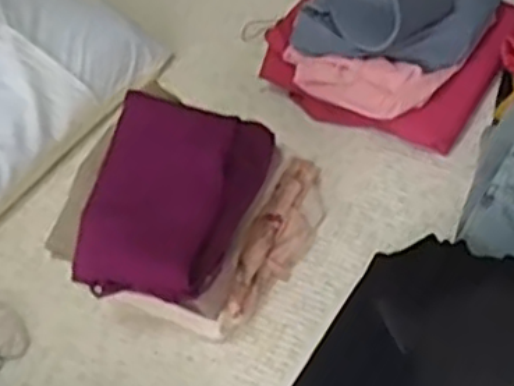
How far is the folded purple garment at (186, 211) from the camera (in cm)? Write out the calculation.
Edges: (180, 102), (107, 295)
Real size ≈ 23.9 cm
Size in the image = √((180 − 107)² + (295 − 102)²) = 206 px
Focal length ≈ 840 px
Depth = focal length × real size ÷ size in the image = 840 × 23.9 ÷ 206 = 97.5 cm
